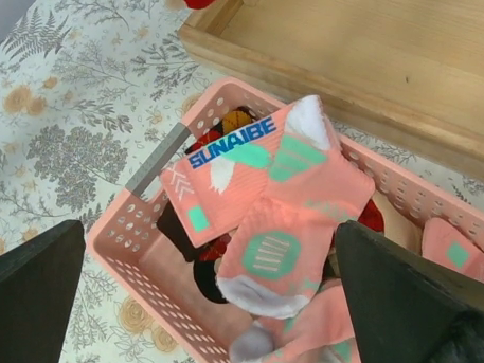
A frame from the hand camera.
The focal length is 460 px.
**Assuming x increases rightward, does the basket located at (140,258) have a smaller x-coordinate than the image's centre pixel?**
Yes.

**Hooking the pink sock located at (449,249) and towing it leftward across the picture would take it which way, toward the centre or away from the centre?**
Toward the centre.

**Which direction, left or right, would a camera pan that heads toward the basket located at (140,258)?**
Left.

